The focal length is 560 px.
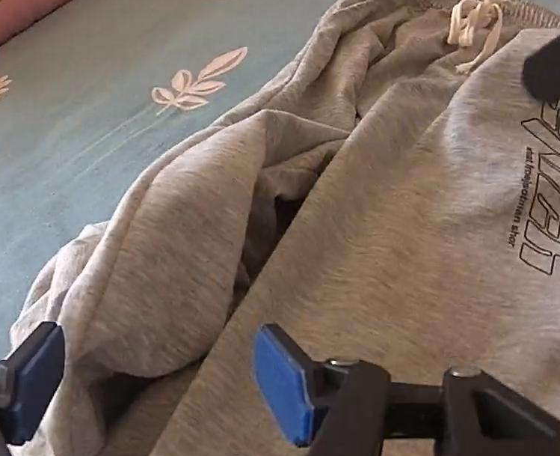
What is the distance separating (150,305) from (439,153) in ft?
0.754

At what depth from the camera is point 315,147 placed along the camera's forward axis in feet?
1.182

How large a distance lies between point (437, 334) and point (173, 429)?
5.35 inches

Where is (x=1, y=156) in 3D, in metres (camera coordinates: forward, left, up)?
(0.547, 0.300, 0.078)

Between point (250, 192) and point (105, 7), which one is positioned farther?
point (105, 7)

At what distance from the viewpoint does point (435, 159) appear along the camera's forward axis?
367 mm

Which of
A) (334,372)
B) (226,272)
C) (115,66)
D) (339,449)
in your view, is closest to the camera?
(339,449)

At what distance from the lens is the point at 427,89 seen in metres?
0.422

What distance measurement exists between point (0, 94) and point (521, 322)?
697 mm

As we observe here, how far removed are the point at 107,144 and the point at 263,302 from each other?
0.315 metres

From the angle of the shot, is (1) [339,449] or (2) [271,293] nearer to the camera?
(1) [339,449]

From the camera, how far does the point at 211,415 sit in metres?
0.229

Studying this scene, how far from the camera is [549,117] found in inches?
14.06

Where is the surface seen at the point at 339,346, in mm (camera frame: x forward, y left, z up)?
(255, -28, -54)

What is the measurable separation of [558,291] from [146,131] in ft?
1.261

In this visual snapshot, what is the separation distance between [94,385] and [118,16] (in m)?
0.697

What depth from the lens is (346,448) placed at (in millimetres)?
75

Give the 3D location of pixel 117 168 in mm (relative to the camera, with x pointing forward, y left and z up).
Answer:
(476, 143, 53)

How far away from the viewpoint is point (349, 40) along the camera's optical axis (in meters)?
0.448

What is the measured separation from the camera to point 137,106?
0.551 m

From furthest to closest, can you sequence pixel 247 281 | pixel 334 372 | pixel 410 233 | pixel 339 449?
pixel 410 233, pixel 247 281, pixel 334 372, pixel 339 449

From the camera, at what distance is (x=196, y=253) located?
25.1cm

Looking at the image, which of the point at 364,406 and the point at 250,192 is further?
the point at 250,192
